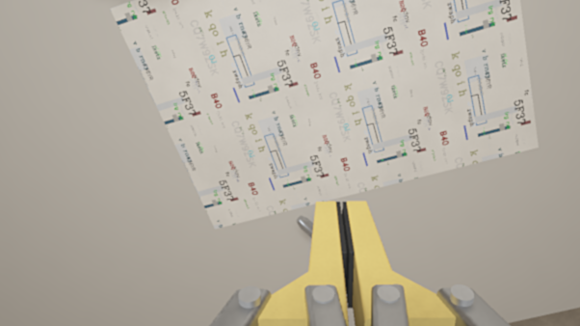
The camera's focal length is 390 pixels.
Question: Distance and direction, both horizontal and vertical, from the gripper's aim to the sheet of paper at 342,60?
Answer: 0.6 inches to the right, 0.7 inches up.

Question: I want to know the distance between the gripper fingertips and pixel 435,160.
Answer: 9.2 inches.

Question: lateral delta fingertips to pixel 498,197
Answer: 6.2 inches to the right.

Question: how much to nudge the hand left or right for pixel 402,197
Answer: 2.8 inches to the right.

